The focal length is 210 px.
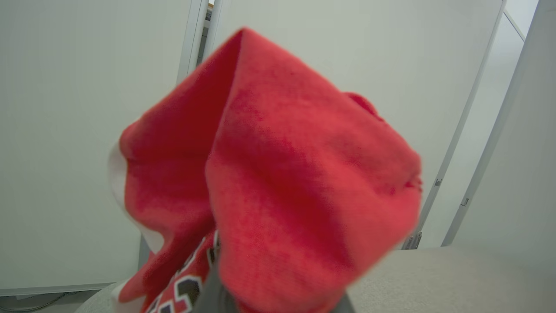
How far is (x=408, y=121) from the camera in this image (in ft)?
2.523

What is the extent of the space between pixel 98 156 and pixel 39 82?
160 mm

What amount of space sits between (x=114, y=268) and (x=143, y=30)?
21.53 inches

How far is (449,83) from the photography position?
2.624 ft

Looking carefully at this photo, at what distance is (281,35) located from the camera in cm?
49.9

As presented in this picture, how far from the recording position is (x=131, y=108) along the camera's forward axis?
1.404 ft

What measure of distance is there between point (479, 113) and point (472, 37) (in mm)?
300

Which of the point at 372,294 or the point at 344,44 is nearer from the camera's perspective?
the point at 372,294

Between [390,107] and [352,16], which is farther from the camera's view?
[390,107]

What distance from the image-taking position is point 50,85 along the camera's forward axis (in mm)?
363

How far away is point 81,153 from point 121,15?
0.910 feet

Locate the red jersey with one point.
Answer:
[282, 174]

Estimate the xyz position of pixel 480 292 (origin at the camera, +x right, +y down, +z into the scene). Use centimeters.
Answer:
(38.1, 25.4, 36.8)

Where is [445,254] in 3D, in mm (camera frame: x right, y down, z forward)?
(417, 242, 502)

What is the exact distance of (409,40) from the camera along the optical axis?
651 millimetres

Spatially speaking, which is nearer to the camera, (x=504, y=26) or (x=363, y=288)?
(x=363, y=288)

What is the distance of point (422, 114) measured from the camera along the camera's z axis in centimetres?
78.9

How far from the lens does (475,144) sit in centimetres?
83.6
